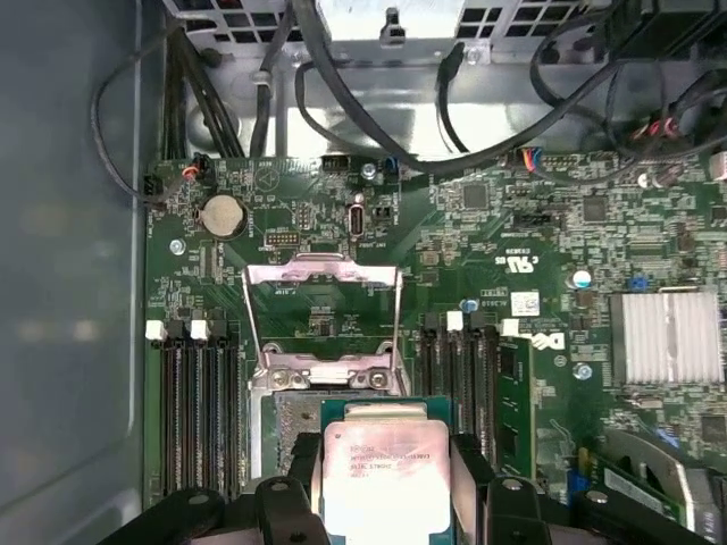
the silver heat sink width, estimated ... 46 millimetres
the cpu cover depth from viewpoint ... 218 millimetres
